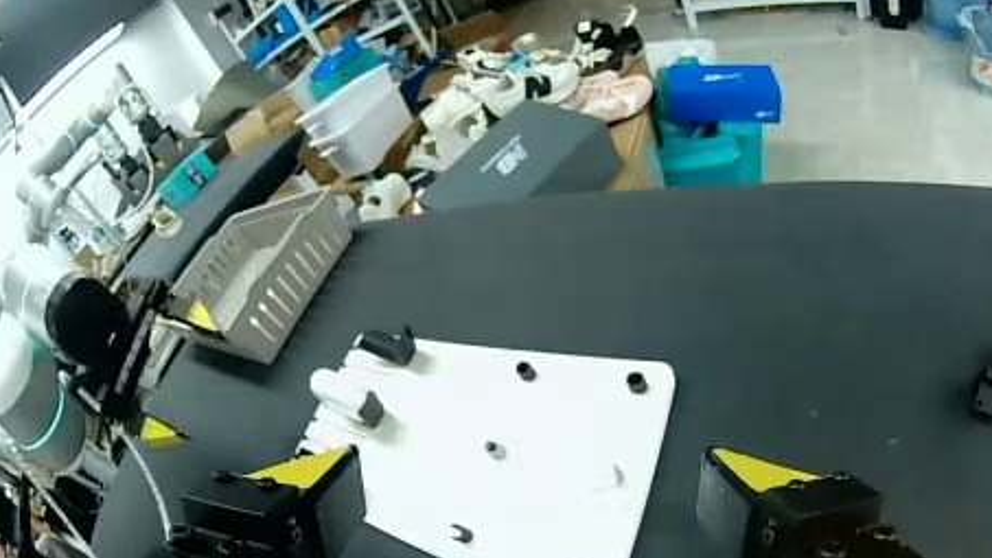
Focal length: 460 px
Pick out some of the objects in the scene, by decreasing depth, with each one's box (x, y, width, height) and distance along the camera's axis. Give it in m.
1. cardboard box: [440, 11, 68, 39]; 2.652 m
2. cardboard box: [226, 92, 76, 63]; 2.055 m
3. blue box: [666, 63, 116, 60]; 1.156 m
4. dark gray box: [420, 101, 202, 109]; 0.803 m
5. gray plastic basket: [171, 190, 179, 173]; 0.696 m
6. small black plastic part: [359, 326, 57, 39]; 0.356 m

